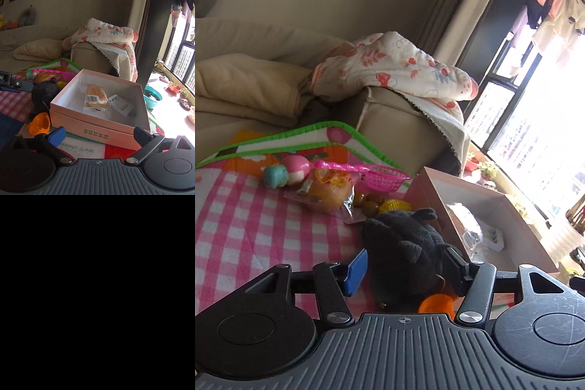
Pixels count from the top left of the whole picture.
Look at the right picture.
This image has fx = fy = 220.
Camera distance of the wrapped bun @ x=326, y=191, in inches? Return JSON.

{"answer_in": 10.0}

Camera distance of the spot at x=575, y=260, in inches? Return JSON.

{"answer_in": 53.7}

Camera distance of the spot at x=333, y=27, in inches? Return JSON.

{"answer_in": 34.0}

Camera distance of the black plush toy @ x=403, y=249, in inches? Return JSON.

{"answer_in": 7.1}

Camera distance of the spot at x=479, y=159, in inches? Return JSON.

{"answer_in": 101.5}

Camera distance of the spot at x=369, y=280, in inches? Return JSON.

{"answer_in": 8.7}

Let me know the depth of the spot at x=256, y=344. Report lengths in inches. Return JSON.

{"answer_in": 1.7}

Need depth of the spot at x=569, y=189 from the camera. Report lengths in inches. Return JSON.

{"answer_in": 67.4}

